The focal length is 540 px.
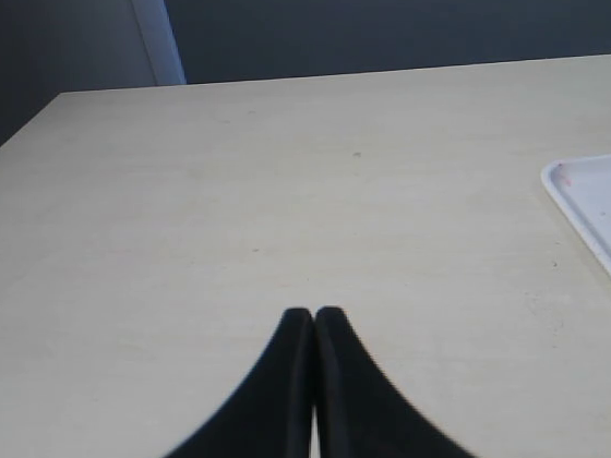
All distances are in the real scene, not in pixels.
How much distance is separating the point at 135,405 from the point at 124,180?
26.8 cm

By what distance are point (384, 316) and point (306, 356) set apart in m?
0.261

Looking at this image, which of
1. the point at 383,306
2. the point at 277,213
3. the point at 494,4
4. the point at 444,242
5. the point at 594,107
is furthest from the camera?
the point at 494,4

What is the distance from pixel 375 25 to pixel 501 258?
60.5 cm

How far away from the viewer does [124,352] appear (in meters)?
0.352

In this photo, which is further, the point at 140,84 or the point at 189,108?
the point at 140,84

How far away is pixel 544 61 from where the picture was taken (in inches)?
25.04

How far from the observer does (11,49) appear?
0.921 m

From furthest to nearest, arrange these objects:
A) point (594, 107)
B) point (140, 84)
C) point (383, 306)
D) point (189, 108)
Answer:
point (140, 84)
point (189, 108)
point (594, 107)
point (383, 306)

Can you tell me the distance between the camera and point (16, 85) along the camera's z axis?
3.162ft

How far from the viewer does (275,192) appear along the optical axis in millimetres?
480

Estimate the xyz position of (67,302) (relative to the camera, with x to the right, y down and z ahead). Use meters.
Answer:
(-0.173, 0.053, 0.396)

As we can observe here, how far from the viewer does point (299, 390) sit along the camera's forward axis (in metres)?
0.085

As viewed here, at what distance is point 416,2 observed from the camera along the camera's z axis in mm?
840

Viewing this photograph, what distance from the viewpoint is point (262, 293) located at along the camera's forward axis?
379 millimetres

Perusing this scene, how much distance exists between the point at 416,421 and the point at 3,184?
0.569m

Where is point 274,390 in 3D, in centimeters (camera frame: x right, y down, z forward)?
(-0.5, 2.4, 8.2)

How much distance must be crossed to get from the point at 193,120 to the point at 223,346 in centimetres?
34.7

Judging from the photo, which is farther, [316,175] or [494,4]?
[494,4]

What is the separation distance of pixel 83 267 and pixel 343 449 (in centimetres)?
40.1

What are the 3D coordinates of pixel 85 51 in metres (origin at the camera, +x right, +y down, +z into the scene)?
(-0.377, -0.304, 0.917)

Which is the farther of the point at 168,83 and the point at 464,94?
the point at 168,83

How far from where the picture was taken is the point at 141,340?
14.08 inches
